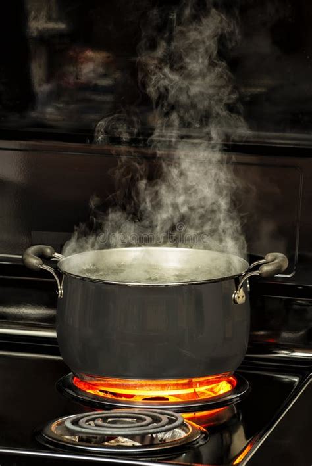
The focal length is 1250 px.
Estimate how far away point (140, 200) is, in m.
1.827
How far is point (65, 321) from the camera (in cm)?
161.5
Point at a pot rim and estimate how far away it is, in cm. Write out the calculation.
Location: (156, 284)
Edges: (60, 271), (248, 269)
Size in the image = sqrt((248 - 60)^2 + (271 - 269)^2) = 188 px
True size ≈ 24.9 cm
Depth = focal length * true size / size in the image = 1250 * 24.9 / 188 = 165.6 cm
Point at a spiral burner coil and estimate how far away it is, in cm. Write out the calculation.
Location: (122, 432)
Edges: (37, 434), (206, 431)
Size in the image = sqrt((206 - 37)^2 + (434 - 431)^2) = 169 px
True size ≈ 19.8 cm
Depth = focal length * true size / size in the image = 1250 * 19.8 / 169 = 146.4 cm
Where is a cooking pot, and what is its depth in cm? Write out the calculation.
Location: (153, 311)
Edges: (56, 311), (248, 311)
Size in the image = 248 - 56 = 192 px
True size ≈ 24.3 cm
Depth = focal length * true size / size in the image = 1250 * 24.3 / 192 = 158.2 cm
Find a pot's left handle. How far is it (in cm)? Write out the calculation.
Location: (38, 262)
Edges: (30, 246), (62, 294)
Size in the image = sqrt((62 - 30)^2 + (294 - 246)^2) = 58 px
True size ≈ 7.8 cm
Depth = focal length * true size / size in the image = 1250 * 7.8 / 58 = 168.1 cm
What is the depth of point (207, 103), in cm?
178.6
